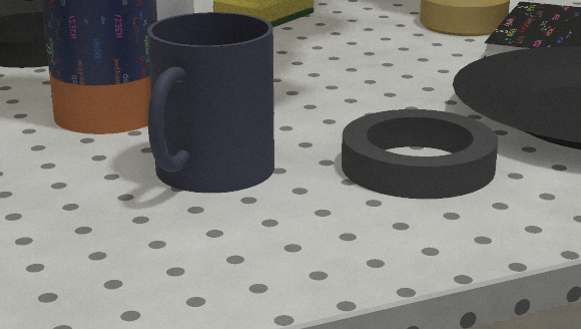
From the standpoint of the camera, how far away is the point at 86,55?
0.79 meters

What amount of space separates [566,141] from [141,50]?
0.33m

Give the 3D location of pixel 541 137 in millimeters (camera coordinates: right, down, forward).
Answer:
(188, -20, 786)

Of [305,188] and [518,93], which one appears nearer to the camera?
[305,188]

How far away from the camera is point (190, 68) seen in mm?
682

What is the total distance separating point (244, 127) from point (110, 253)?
131mm

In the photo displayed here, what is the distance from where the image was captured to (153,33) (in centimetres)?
72.1

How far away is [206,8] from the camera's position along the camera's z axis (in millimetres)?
1166

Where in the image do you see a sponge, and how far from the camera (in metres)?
[268,2], 1.086 metres

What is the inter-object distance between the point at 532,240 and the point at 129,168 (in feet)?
0.95

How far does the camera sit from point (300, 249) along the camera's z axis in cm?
64.0

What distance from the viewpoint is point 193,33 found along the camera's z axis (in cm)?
75.4

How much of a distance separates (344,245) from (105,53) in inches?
10.38

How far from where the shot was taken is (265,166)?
0.73 meters

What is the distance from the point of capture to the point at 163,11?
97.6 centimetres

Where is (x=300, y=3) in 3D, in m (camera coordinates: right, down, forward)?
(0.010, -0.172, 1.121)
